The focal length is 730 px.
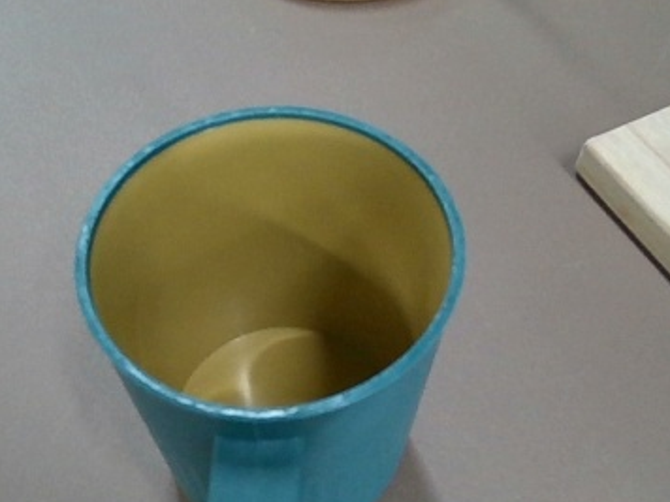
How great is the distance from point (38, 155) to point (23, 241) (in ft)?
0.15

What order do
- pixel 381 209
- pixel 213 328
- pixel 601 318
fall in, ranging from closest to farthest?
1. pixel 381 209
2. pixel 213 328
3. pixel 601 318

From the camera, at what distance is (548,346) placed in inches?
10.20

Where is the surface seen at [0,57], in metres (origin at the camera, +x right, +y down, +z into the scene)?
(-0.158, -0.091, 0.348)

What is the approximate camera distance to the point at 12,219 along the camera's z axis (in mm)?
290

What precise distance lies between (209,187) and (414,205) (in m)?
0.05

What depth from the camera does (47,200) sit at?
295mm

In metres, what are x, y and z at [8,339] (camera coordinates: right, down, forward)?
(-0.118, 0.032, 0.256)

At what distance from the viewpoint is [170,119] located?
1.063 ft

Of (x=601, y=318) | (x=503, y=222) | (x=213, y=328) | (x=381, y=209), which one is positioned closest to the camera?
(x=381, y=209)

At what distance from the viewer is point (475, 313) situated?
26.7cm

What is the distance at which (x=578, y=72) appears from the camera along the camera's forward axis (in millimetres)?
346

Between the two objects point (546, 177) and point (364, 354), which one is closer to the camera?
point (364, 354)

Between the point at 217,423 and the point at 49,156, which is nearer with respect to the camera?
the point at 217,423

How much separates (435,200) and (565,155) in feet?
0.56

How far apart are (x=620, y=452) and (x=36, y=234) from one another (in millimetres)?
229

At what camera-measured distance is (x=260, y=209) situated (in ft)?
0.64

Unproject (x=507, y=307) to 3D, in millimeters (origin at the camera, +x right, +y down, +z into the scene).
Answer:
(63, 21, 269)

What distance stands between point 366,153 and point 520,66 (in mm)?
198

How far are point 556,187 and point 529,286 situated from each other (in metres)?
0.05

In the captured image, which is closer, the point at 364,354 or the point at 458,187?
the point at 364,354

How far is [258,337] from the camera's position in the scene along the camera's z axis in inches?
9.55

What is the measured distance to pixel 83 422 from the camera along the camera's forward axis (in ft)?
0.78
